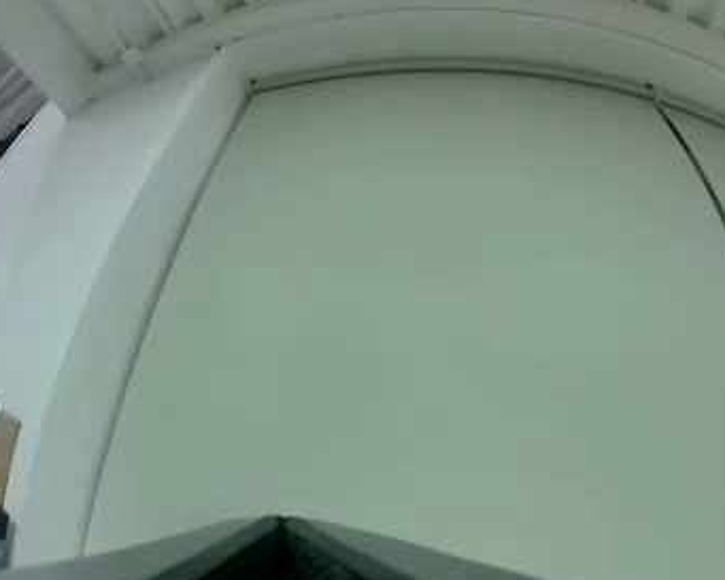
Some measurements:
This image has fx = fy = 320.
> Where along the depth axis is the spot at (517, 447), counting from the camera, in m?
0.546
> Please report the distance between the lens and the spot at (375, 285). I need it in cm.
74.5
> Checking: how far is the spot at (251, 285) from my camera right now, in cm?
78.4
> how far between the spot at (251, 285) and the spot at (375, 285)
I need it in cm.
30.8
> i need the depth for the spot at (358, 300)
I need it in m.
0.729
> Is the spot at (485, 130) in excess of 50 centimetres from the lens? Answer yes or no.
Yes.
